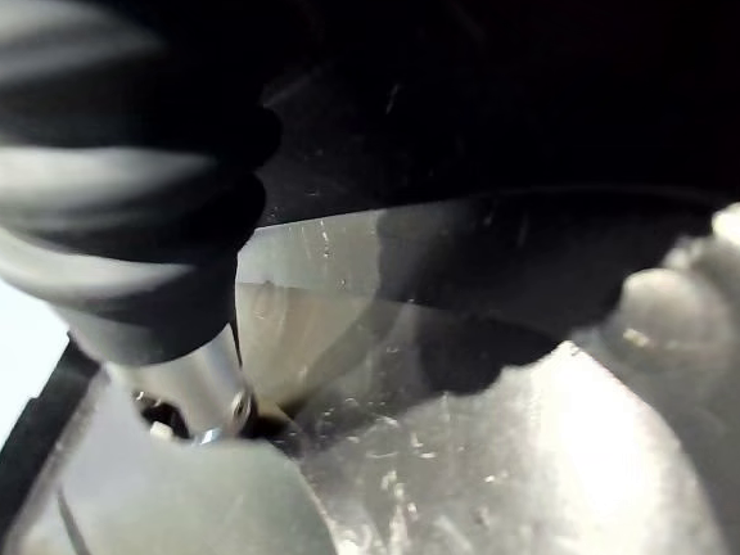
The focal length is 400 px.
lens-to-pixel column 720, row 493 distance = 81 millimetres
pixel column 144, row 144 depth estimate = 47 millimetres
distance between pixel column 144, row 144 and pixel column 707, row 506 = 115 millimetres
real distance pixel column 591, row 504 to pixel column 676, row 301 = 49 millimetres
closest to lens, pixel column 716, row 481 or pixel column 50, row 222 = Pixel column 50, row 222
